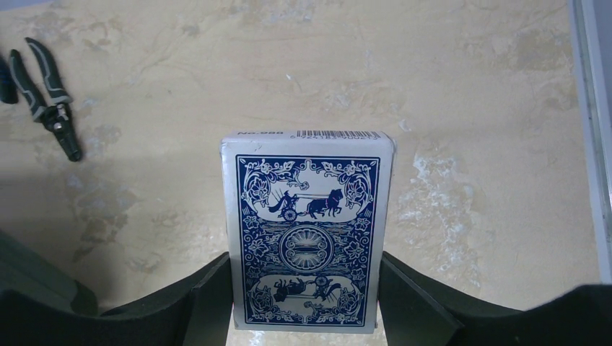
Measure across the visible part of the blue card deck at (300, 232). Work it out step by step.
Real span ≈ 6.3 cm
Edge pixels: (227, 232), (383, 232)
Span in the image = 383 - 227 = 156 px
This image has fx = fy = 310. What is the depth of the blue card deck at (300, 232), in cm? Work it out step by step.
Depth = focal length · real span / span in the image = 310 · 6.3 / 156 = 12.5 cm
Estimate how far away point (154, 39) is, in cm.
38.1
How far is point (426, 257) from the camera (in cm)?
32.0
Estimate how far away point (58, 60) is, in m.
0.401
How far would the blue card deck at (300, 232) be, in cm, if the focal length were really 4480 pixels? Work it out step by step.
Depth = focal length · real span / span in the image = 4480 · 6.3 / 156 = 180.9 cm
